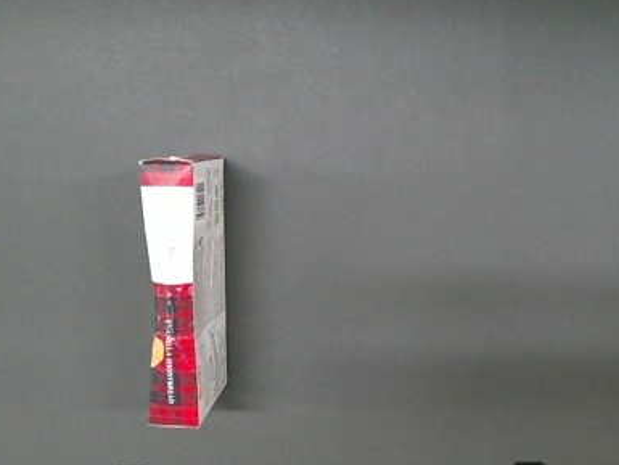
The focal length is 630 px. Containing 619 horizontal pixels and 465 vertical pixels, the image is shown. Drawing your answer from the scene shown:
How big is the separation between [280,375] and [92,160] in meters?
0.247

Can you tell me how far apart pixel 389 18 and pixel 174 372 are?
0.328 metres

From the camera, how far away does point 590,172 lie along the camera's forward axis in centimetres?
51.6

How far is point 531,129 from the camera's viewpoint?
0.517 metres

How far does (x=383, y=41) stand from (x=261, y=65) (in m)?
0.103

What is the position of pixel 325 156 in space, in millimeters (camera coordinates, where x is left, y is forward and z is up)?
(-15, 537, 64)

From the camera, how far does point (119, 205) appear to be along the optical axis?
55.6cm

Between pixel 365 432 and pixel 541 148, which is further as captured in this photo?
pixel 365 432

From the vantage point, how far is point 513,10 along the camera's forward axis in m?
0.506

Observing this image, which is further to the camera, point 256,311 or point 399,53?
point 256,311

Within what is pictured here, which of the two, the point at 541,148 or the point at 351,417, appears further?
the point at 351,417

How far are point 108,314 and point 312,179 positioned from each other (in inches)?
8.62

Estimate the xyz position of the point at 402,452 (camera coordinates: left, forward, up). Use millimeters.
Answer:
(-87, 564, -205)

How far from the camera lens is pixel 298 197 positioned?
0.543 m

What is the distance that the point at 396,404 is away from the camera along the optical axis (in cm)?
55.9

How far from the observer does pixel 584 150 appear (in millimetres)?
514

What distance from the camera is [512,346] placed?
54.2 cm

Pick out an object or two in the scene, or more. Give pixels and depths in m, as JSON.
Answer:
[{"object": "red-and-grey carton", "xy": [182, 288], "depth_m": 0.462}]
